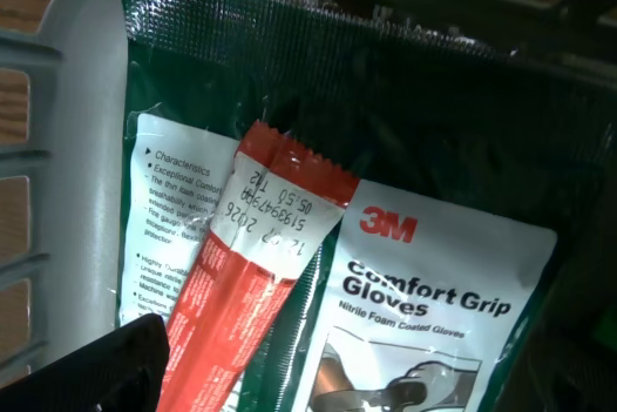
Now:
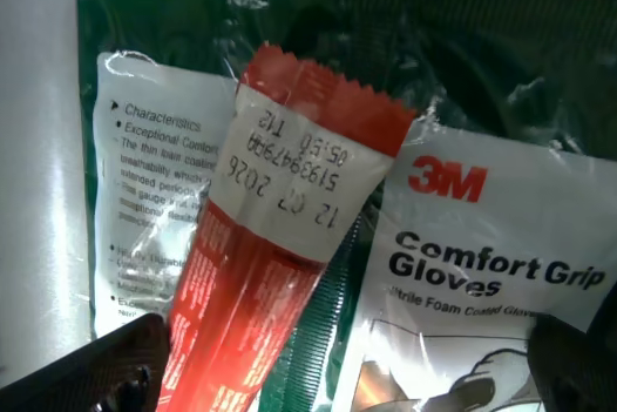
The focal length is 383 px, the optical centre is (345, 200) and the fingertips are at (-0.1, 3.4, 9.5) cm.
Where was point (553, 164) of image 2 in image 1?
[467, 219]
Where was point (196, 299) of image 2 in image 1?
[195, 302]
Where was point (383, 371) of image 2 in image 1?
[338, 366]
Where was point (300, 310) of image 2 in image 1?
[276, 313]
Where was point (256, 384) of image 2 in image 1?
[241, 365]
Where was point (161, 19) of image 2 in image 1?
[186, 94]
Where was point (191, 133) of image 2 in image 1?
[203, 176]
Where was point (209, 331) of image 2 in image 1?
[206, 322]
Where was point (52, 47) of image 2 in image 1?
[106, 104]
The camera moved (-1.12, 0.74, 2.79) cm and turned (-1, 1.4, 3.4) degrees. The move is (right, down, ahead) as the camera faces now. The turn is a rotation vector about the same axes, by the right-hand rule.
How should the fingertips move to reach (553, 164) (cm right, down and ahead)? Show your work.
In image 1: (467, 219)
Lens distortion: small
Without the rotation = (467, 219) rotated by (1, -1.4, -3.4) degrees = (457, 205)
Parallax in x = 457 - 553 = -96 px
Pixels from centre = 457 - 345 = 112 px
Depth = (focal length × move right - pixels from centre × move ahead) / parallax = (383 × (-1.12) - 112 × 2.79) / (-96) = (-428.96 - 312.48) / (-96) = -741.44 / (-96) = 7.7 cm
Right of the camera = (x - centre x) × depth / focal length = (553 - 345) × 7.7 / 383 = 4.2 cm
Down from the camera = (y - centre y) × depth / focal length = (164 - 200) × 7.7 / 383 = -0.7 cm
Offset = (right, down, depth) - fingertips = (4.2, -0.7, 7.7) - (-0.1, 3.4, 9.5) = (4.3, -4.1, -1.8) cm
If I closed now, would that point be between the fingertips? no
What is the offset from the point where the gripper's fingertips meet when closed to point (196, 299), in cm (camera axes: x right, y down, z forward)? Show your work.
In image 1: (195, 302)
Lens distortion: small
Without the rotation = (195, 302) rotated by (1, -1.4, -3.4) degrees = (191, 305)
Parallax in y = 305 - 299 = 6 px, too small to triangulate
Estimated depth ≈ 8.6 cm
Right of the camera = (x - centre x) × depth / focal length = (196 - 345) × 8.6 / 383 = -3.3 cm
Down from the camera = (y - centre y) × depth / focal length = (299 - 200) × 8.6 / 383 = 2.2 cm
Offset = (right, down, depth) - fingertips = (-3.3, 2.2, 8.6) - (-0.1, 3.4, 9.5) = (-3.2, -1.2, -0.9) cm
If I closed now, would that point be between the fingertips? maybe
